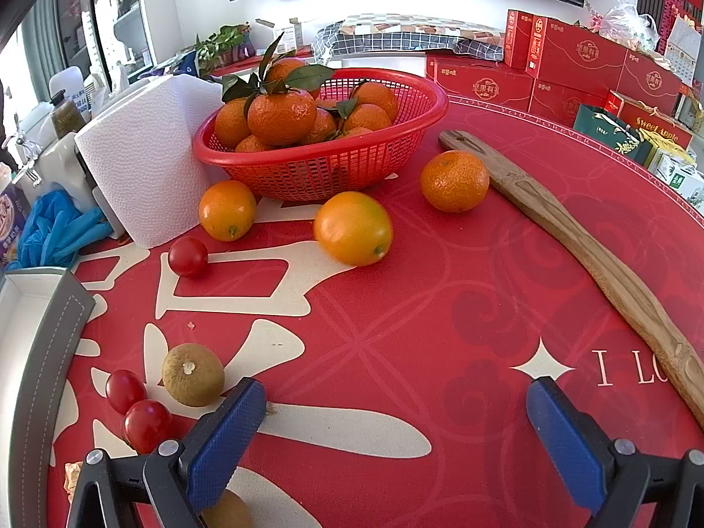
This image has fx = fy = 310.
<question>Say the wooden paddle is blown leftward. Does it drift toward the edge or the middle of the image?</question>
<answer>the middle</answer>
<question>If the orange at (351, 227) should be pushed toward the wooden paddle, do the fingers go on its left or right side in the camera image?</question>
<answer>left</answer>
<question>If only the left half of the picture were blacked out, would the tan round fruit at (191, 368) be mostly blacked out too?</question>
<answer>yes</answer>
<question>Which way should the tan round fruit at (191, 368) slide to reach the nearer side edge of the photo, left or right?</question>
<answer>left</answer>
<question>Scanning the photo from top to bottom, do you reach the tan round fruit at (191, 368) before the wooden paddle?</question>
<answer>no</answer>
